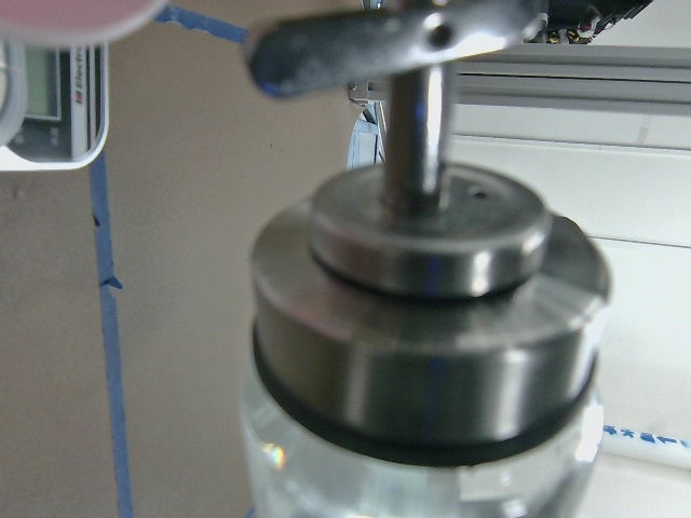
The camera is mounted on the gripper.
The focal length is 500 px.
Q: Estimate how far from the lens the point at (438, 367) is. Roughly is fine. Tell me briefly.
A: The distance between the lens and the point at (438, 367) is 217 millimeters.
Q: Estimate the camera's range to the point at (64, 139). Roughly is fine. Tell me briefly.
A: Seen from the camera, the point at (64, 139) lies at a depth of 180 millimeters.
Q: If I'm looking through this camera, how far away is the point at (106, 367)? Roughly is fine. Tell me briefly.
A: From where the picture was taken, the point at (106, 367) is about 246 millimeters away.
